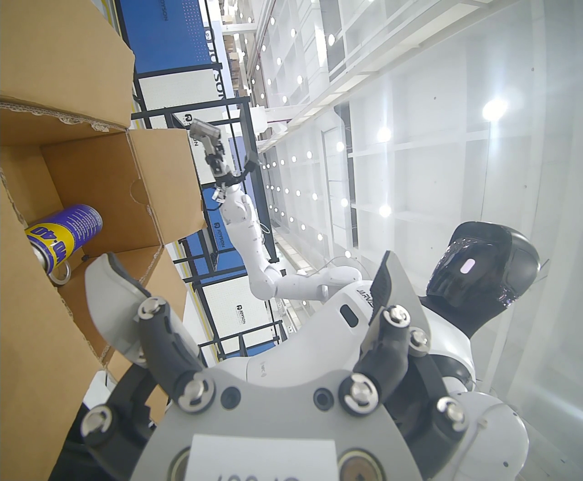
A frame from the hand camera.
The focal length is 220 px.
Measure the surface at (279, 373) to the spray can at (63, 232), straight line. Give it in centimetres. 45
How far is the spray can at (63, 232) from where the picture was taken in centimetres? 29
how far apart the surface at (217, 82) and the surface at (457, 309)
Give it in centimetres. 334
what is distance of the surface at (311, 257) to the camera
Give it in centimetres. 681
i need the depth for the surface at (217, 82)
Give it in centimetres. 269
